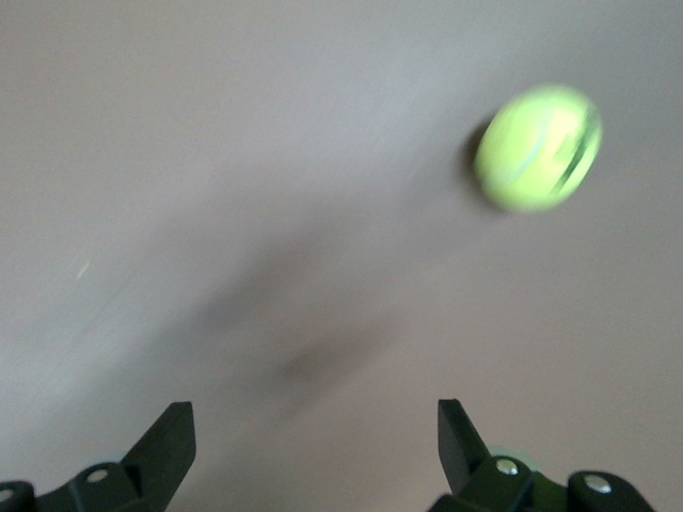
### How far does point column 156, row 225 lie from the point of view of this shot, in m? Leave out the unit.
0.295

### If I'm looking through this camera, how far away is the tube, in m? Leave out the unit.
No tube in this image

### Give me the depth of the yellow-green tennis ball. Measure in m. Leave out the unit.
0.237

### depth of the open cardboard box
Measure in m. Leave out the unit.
Not in the image

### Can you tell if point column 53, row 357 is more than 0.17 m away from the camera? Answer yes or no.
Yes

